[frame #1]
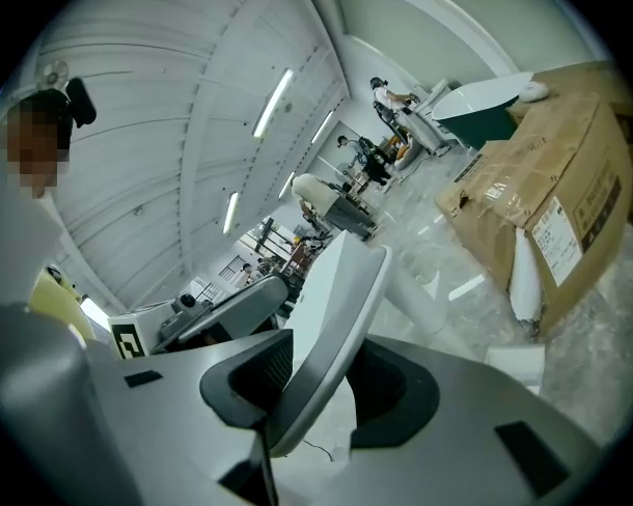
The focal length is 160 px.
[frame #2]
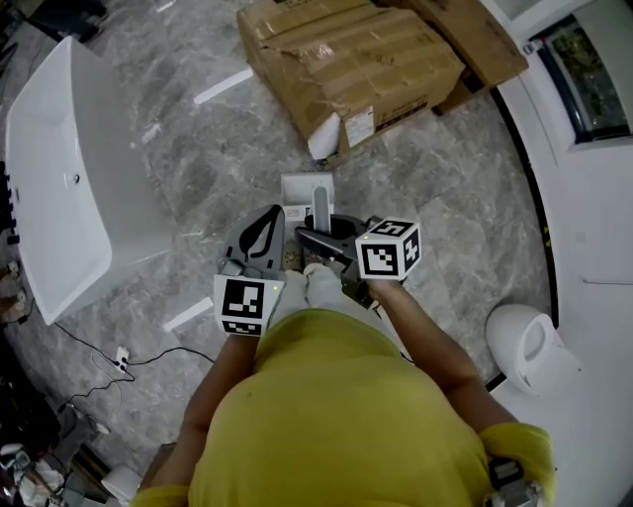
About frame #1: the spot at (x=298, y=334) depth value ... 1.05 m
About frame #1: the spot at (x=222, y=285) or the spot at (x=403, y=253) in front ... The spot at (x=403, y=253)
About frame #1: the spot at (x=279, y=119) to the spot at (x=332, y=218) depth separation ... 0.40 m
